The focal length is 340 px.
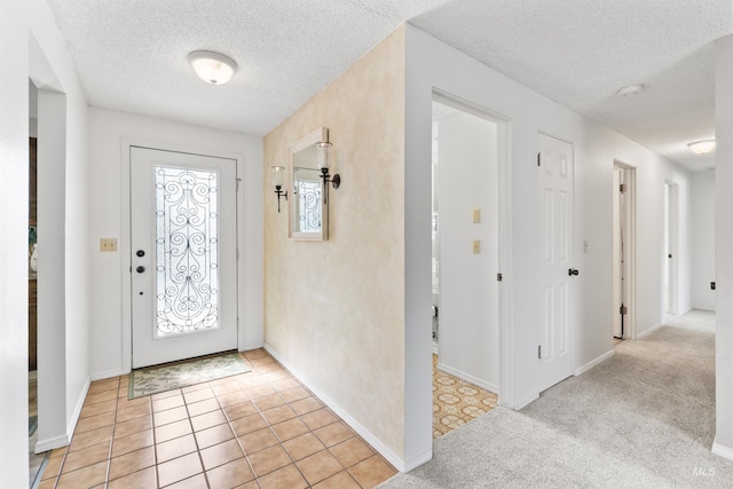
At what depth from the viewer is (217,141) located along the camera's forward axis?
3.55 metres

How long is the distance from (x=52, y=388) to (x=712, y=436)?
398 cm

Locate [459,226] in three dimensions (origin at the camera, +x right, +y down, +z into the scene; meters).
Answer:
(0.83, -0.16, 3.01)

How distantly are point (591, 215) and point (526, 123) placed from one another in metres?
1.27

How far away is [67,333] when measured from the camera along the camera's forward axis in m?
2.07

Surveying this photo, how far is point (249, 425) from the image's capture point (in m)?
2.27

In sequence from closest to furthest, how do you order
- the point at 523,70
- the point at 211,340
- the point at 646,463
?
the point at 646,463, the point at 523,70, the point at 211,340

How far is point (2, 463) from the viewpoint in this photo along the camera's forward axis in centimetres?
110

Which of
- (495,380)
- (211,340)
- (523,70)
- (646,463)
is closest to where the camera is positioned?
(646,463)

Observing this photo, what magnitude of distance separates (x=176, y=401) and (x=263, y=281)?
1.48 meters

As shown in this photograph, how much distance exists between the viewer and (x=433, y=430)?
7.24ft

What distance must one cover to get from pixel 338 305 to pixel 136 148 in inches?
97.5

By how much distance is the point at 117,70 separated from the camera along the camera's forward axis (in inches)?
91.4

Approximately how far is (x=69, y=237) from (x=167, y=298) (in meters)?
1.29

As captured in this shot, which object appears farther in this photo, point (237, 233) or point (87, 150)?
point (237, 233)

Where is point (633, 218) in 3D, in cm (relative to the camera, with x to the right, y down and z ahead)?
(313, -31, 397)

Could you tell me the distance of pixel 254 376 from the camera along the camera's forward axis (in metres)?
3.07

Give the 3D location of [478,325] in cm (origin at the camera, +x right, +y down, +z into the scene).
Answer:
(94, 68, 285)

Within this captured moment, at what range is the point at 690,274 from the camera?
18.9ft

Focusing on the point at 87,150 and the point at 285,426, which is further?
the point at 87,150

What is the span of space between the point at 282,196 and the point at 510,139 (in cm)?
205

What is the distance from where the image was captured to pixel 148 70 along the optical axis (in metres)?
2.32
